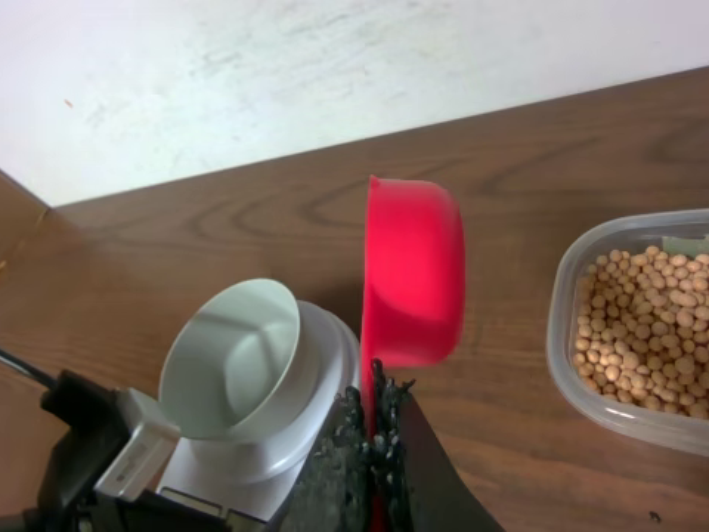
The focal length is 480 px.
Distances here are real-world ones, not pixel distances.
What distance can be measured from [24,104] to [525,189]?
73.3 centimetres

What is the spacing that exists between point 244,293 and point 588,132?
0.316 meters

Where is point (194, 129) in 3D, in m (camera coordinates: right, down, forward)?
(-0.214, -0.183, 0.641)

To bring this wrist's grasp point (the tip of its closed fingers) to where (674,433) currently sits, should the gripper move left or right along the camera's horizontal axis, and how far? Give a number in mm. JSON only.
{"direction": "right", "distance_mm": 128}

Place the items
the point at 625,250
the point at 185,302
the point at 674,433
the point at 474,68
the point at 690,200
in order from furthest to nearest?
the point at 185,302 → the point at 474,68 → the point at 690,200 → the point at 625,250 → the point at 674,433

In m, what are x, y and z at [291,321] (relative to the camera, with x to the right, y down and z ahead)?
(-0.046, 0.041, 0.355)

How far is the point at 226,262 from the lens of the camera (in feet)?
1.802

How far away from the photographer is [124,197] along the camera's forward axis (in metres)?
0.811

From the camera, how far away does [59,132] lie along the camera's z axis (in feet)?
2.440

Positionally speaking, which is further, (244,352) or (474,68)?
(474,68)

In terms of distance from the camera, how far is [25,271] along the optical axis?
32.74 inches

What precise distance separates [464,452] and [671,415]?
0.437ft

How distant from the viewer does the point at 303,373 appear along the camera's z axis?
0.315m

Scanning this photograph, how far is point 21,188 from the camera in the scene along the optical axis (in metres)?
0.938

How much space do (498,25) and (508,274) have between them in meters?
0.222

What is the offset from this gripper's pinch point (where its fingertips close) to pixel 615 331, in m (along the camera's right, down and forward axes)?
(0.130, -0.001, 0.143)

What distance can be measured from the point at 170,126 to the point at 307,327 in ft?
1.487

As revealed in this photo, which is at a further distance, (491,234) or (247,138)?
(247,138)

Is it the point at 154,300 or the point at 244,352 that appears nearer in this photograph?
the point at 244,352

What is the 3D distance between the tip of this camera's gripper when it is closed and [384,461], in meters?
0.023

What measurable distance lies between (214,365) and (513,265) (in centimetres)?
24.3

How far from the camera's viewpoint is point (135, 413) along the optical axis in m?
0.242

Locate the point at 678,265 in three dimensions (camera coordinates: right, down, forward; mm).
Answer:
(168, 0, 244)

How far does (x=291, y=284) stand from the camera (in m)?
0.471

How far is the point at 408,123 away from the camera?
0.526m

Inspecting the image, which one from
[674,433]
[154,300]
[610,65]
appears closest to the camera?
[674,433]

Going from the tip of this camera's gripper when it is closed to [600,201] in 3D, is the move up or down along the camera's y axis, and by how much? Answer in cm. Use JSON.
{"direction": "up", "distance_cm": 8.3}
